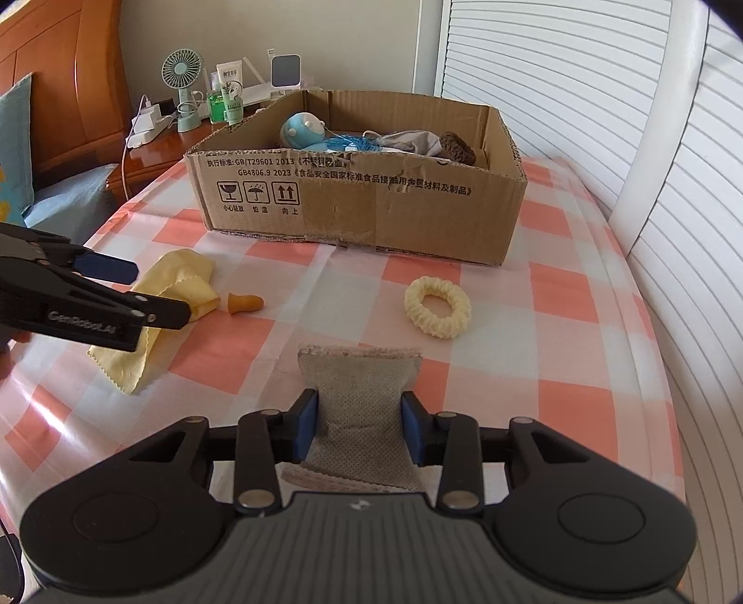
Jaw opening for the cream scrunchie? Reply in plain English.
0.044 m wide.
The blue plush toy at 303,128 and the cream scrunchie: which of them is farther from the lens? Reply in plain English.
The blue plush toy, by depth.
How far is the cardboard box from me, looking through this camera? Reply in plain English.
The camera is 0.224 m from the cardboard box.
